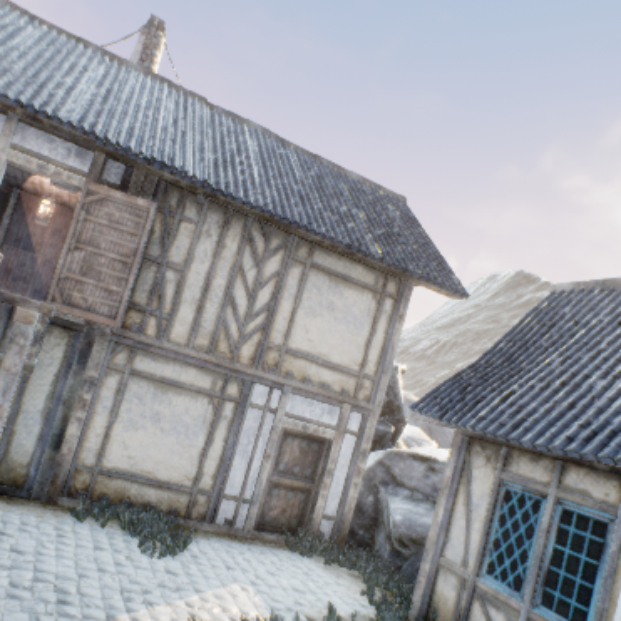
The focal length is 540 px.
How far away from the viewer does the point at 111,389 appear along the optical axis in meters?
8.89

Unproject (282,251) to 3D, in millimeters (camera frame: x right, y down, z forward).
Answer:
(-586, -1101, 10400)

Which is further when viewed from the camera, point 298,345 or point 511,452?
point 298,345

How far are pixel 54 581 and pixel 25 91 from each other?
23.3ft

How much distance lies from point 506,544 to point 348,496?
171 inches

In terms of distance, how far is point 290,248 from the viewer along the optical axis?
1048cm

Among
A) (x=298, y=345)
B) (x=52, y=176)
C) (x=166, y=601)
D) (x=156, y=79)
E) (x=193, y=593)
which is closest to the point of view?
(x=166, y=601)

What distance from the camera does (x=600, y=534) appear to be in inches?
235

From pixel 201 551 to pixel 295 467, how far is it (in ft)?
8.89

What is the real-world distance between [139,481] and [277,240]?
200 inches

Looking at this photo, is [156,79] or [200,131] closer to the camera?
[200,131]

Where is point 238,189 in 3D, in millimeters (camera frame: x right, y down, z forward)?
(-1314, -2116, 9613)

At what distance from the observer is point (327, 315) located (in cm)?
1077

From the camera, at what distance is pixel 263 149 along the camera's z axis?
480 inches

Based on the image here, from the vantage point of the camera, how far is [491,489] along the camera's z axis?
7431 millimetres

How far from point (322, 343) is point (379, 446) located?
491cm

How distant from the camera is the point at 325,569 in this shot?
30.4 feet

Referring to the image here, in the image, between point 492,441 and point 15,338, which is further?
point 492,441

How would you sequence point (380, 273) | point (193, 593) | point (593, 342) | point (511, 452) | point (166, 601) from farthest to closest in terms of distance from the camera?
point (380, 273), point (593, 342), point (511, 452), point (193, 593), point (166, 601)

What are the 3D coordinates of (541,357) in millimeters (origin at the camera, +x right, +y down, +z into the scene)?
(3440, 733, 8320)

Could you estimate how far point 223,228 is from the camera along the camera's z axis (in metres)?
9.88

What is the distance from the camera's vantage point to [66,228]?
13.5 m

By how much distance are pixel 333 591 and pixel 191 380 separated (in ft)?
13.9
